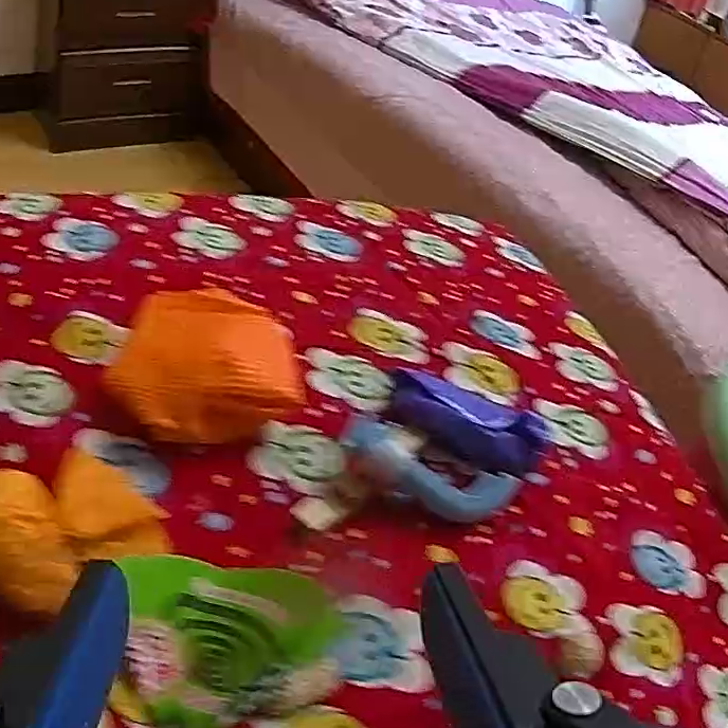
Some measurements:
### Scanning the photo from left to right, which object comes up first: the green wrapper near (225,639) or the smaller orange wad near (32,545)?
the smaller orange wad

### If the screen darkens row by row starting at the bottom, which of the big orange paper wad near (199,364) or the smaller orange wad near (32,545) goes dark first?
the smaller orange wad

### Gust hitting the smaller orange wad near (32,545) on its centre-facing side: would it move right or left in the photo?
left

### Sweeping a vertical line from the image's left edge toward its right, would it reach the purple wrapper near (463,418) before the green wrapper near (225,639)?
no

